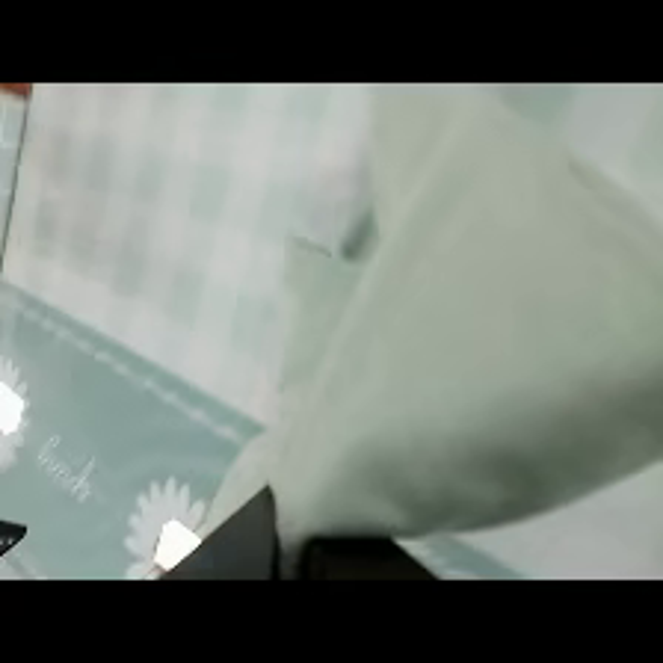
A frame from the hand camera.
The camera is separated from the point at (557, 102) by 33.2 cm.
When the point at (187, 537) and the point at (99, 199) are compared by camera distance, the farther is the point at (99, 199).
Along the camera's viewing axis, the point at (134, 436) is 57.3 cm out.
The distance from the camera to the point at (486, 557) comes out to 36.1 cm.
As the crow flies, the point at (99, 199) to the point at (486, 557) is 45.0 cm.
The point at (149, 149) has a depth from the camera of 55.9 cm.
